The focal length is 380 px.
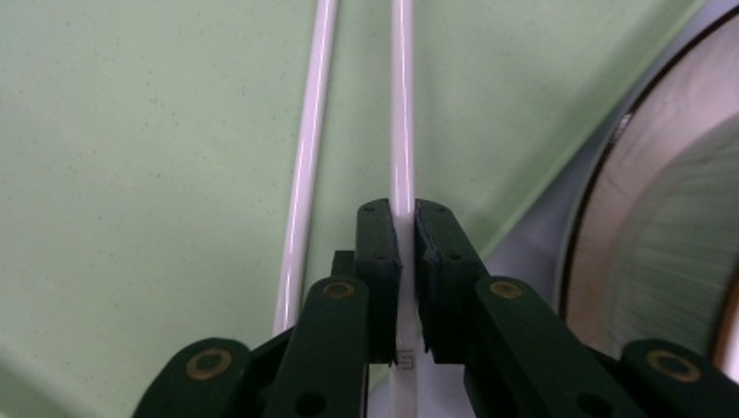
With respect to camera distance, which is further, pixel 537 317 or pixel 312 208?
pixel 312 208

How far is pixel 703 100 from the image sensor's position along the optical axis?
99 mm

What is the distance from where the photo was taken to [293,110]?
117 millimetres

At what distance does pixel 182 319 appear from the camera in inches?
4.77

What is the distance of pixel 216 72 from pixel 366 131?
4.9cm

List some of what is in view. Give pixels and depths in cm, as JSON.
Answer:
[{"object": "plate", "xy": [602, 216], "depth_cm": 9.6}, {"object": "green tray", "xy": [131, 131], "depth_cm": 11.7}]

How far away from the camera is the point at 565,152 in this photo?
0.367 ft

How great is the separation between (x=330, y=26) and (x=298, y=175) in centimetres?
4.6

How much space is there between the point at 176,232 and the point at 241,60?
2.26 inches

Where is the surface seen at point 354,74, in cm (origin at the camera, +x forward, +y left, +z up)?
(11.7, 0.4, 4.1)

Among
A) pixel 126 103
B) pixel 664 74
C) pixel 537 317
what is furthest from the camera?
pixel 126 103

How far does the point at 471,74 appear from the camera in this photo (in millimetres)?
117

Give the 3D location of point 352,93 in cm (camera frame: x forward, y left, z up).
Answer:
(11.7, 0.5, 3.6)

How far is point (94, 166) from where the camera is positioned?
0.117 meters

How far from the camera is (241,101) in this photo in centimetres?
11.7

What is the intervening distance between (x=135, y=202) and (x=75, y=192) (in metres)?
0.019

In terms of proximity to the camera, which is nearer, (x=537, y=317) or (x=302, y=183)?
(x=537, y=317)

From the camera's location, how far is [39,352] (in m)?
0.121
